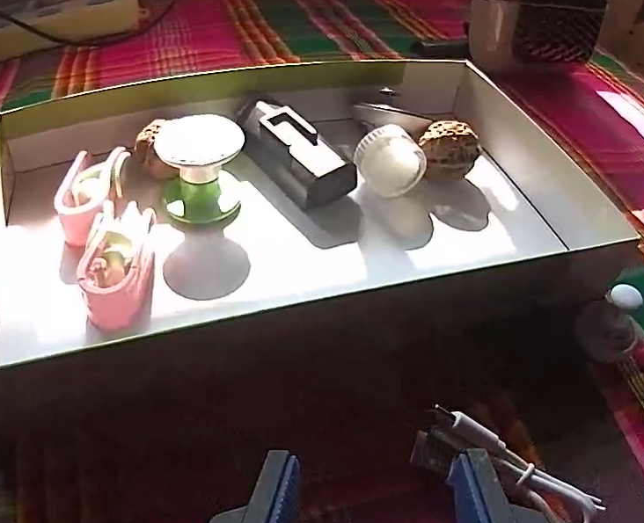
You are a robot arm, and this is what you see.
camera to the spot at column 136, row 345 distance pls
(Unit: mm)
135 mm
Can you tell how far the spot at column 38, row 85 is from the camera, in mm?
309 mm
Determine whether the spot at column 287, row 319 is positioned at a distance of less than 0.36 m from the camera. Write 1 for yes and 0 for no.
1
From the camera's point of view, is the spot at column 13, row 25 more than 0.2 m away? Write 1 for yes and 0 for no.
1
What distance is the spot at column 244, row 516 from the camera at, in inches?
3.5 in
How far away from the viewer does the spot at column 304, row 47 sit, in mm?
367 mm
